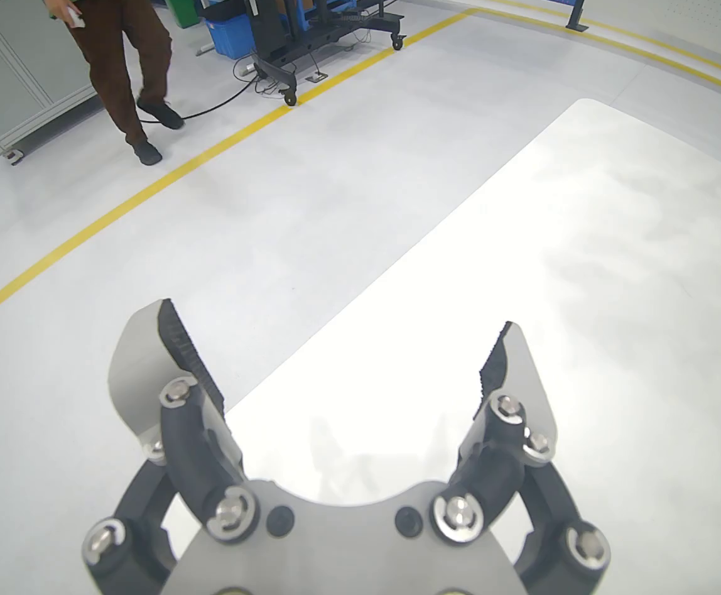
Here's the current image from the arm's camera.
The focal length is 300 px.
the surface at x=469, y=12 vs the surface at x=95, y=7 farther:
surface at x=469, y=12
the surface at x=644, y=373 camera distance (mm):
313
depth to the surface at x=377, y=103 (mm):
1771
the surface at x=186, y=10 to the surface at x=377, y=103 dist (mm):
2671
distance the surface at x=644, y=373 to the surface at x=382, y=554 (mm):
403
